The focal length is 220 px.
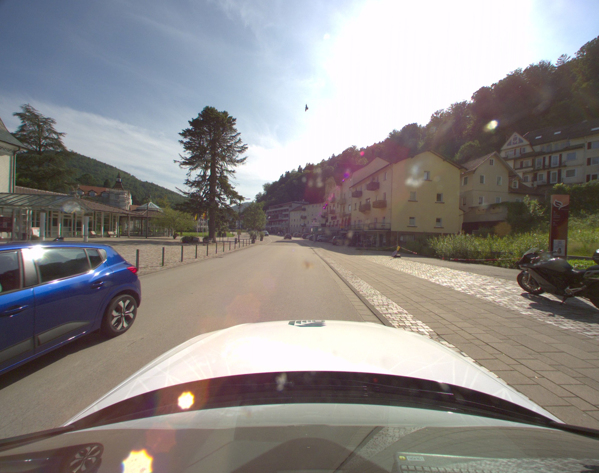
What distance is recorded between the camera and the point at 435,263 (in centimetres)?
1260

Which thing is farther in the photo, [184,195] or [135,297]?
[184,195]

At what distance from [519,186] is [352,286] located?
50632mm

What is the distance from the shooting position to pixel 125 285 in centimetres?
362

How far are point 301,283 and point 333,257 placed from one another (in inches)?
399

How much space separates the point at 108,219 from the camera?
3003 centimetres

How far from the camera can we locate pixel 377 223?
36.8 meters

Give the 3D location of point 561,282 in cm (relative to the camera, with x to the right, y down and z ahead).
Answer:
(570, 104, 495)

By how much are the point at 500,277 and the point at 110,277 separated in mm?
11153

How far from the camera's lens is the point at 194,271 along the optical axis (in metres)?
9.63

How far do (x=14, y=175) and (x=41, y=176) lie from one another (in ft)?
76.3

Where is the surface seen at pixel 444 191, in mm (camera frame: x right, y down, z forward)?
(21217, -6507, 33685)

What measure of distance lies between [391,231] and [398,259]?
18.4 metres

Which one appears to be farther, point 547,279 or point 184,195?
point 184,195

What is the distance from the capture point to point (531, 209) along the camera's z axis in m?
29.1

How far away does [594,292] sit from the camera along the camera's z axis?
4479 mm

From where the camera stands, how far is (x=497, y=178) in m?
38.2

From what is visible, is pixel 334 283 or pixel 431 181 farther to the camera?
pixel 431 181

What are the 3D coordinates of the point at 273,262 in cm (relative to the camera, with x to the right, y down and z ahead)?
(-179, 156, 1315)

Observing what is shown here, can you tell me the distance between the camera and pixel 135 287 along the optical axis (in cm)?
380

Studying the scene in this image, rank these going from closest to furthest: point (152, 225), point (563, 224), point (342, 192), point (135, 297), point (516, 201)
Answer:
point (135, 297) → point (563, 224) → point (516, 201) → point (152, 225) → point (342, 192)

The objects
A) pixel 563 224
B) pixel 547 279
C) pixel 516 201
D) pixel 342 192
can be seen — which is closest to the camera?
pixel 547 279

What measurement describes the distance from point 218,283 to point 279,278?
2093 mm
